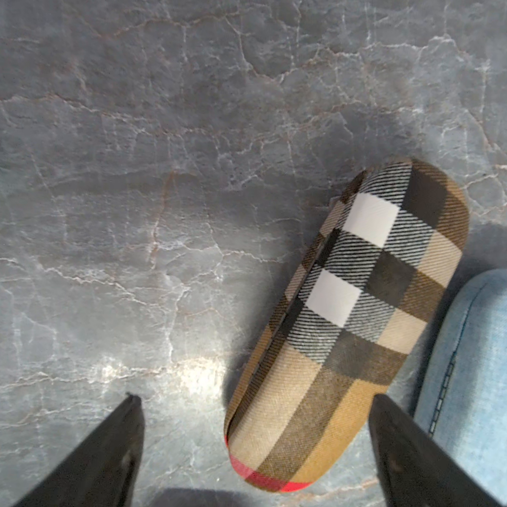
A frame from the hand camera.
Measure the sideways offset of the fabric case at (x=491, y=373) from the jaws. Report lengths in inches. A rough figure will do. Roughly 4 inches right for the fabric case at (x=491, y=373).
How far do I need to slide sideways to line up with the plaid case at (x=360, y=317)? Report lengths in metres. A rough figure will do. Around 0.04 metres right.
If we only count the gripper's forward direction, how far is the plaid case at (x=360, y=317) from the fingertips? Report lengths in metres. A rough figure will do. Something like 0.03 metres.
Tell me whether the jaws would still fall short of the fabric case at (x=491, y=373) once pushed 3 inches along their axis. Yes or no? No.
